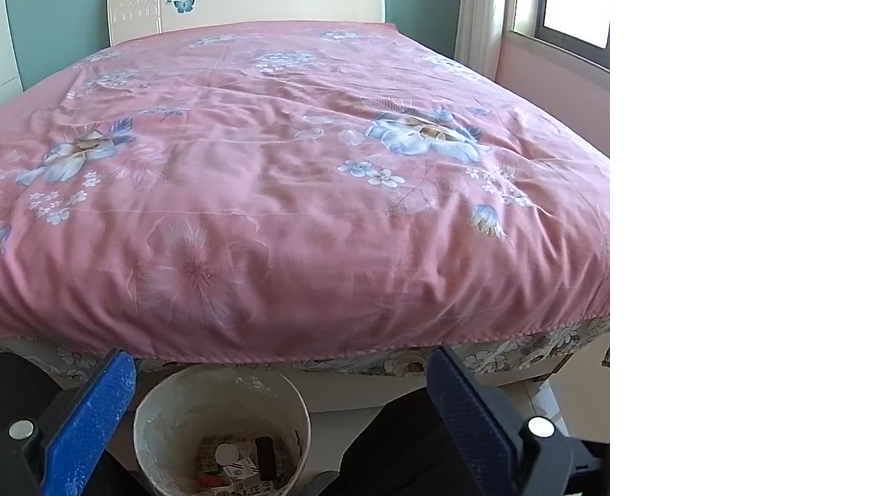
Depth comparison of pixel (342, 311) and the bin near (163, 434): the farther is the bin near (163, 434).
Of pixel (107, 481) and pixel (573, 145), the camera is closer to pixel (107, 481).
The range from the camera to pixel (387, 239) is 0.383 m.
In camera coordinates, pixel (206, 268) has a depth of 0.363 m.
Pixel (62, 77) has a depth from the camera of 1.196 m.
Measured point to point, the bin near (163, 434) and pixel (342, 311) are 0.373 m apart.
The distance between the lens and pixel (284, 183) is 0.437 m.
